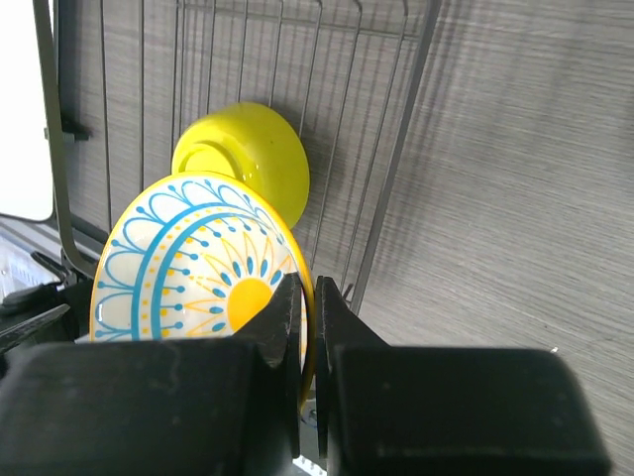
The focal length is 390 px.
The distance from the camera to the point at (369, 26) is 26.4 centimeters.
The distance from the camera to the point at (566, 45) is 21.6 centimeters.
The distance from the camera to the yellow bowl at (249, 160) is 25.9 centimeters.
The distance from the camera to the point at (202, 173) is 15.6 centimeters.
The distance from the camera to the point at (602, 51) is 21.0 centimeters.
